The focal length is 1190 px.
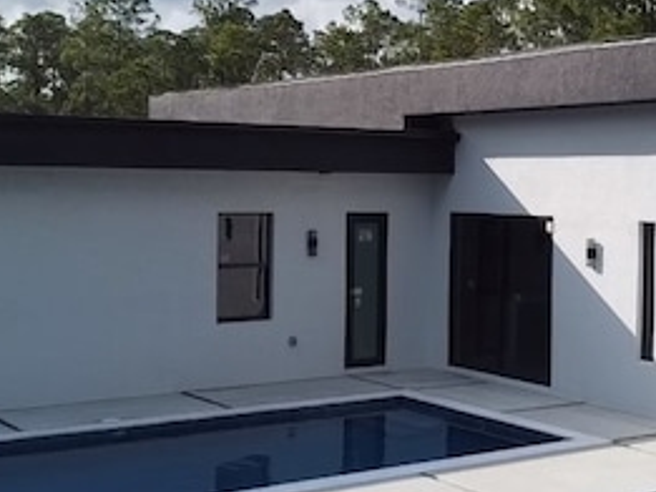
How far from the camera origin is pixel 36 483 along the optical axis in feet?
29.5

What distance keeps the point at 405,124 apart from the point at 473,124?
0.91 metres

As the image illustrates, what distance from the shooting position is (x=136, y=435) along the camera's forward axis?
34.4ft

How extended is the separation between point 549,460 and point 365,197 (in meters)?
4.85

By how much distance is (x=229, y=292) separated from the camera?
502 inches

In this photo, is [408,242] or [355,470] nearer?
[355,470]

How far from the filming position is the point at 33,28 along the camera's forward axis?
116 ft

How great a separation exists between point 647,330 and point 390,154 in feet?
11.6

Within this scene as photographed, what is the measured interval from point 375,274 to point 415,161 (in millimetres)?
1382

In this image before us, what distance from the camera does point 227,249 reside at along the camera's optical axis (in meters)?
12.7

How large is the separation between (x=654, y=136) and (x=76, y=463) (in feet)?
19.1

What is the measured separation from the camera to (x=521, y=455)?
9307 mm

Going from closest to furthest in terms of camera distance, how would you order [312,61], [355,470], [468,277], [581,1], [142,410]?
[355,470], [142,410], [468,277], [581,1], [312,61]

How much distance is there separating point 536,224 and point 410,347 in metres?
2.35

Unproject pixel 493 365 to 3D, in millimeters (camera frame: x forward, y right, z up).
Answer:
(12981, 1818, -1306)

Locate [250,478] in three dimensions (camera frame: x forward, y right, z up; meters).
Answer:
(9.13, -0.58, -1.75)

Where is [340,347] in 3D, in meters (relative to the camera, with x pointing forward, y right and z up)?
(13.29, 0.15, -1.13)

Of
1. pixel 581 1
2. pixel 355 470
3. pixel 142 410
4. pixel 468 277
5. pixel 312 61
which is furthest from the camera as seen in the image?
pixel 312 61

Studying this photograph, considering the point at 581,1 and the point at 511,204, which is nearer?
the point at 511,204

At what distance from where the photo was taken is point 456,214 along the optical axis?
43.8 feet

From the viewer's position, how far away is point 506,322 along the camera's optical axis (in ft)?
42.0

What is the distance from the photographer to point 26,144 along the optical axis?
10.9 m

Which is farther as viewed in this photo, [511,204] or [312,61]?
[312,61]
